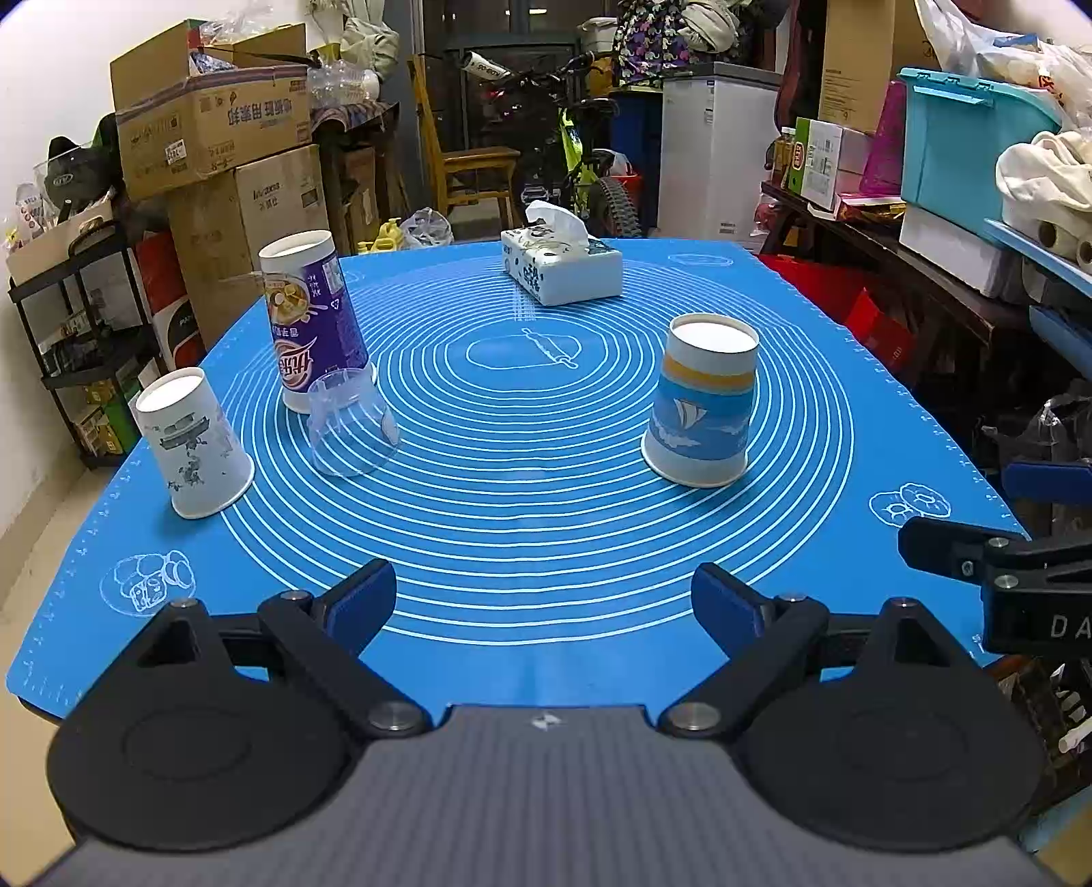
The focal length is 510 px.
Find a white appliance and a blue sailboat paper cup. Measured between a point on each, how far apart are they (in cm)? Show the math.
White appliance: pixel (718, 109), depth ~ 123.6 cm
Blue sailboat paper cup: pixel (695, 439), depth ~ 27.4 cm
Gap across the image ~ 110.9 cm
Depth gap = 123.6 - 27.4 = 96.2 cm
Total distance = sqrt(gap across the image**2 + depth gap**2) = sqrt(110.9**2 + 96.2**2) = 146.8 cm
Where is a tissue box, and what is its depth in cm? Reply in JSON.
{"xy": [559, 272], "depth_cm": 47.2}
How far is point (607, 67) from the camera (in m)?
1.911
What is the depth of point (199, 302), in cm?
100.2
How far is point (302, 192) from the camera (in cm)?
108.0
